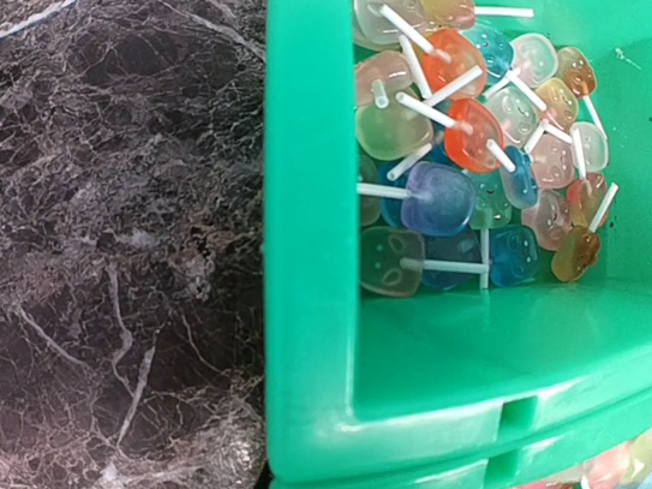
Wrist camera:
How much larger is the depth of the spot at pixel [250, 0] than that of the spot at pixel [528, 16] (cm)? A rough figure will do. 2cm
Estimate the camera's range to the spot at pixel [507, 275]. Measure in cm. A rough figure will do. 13cm
If I'm looking through this camera, how far away is the spot at pixel [510, 243] (cm)? A rough figure will do. 13cm
30cm — is the spot at pixel [504, 111] closer than that to the camera? Return a boolean. true
Find the distance between the spot at pixel [141, 421] and the camera. Measure in cm. A rough figure will do. 14cm
In the actual world, the spot at pixel [510, 243] is how far from the spot at pixel [528, 16] (cm)? A rough figure will do. 9cm
Checking: how far is the spot at pixel [575, 124] from my camera right now (cm)? A rough figure will do. 14cm
